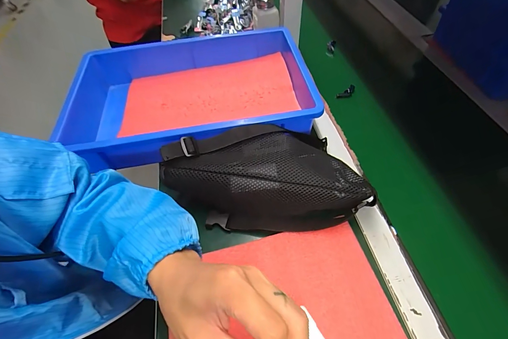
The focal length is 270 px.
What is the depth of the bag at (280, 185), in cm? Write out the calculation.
Edges: (160, 182), (368, 182)
Actual size ~ 30.6 cm
Size in pixels = 368 - 160 = 208 px
Depth = focal length * actual size / size in pixels = 270 * 30.6 / 208 = 39.7 cm
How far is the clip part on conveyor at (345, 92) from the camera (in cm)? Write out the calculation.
Edges: (336, 98), (354, 85)
Actual size ~ 4.8 cm
Size in pixels = sqrt((354 - 336)**2 + (98 - 85)**2) = 22 px
Depth = focal length * actual size / size in pixels = 270 * 4.8 / 22 = 58.9 cm
